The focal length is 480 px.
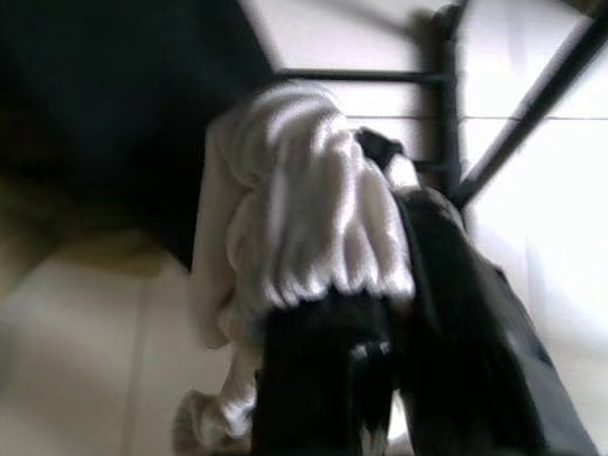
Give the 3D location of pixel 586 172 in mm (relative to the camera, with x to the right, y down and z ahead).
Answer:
(450, -89, 740)

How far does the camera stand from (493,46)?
804 mm

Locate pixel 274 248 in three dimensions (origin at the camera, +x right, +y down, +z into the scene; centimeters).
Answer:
(-0.4, 0.3, 6.7)

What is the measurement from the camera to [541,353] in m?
0.070

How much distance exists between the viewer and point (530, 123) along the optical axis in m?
0.457

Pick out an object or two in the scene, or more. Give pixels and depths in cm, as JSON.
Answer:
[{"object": "bunched white cloth", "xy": [298, 225], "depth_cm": 6.8}]

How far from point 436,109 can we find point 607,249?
337mm

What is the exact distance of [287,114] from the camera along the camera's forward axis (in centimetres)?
8.7

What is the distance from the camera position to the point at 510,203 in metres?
0.726

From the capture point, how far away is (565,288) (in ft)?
2.264

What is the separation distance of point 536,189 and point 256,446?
30.24 inches

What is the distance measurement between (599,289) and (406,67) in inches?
18.07

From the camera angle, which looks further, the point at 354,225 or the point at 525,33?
the point at 525,33

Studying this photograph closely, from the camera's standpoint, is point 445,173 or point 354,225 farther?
point 445,173

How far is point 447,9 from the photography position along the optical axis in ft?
2.581

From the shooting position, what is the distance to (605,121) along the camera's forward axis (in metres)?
0.765

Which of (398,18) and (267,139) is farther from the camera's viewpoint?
(398,18)
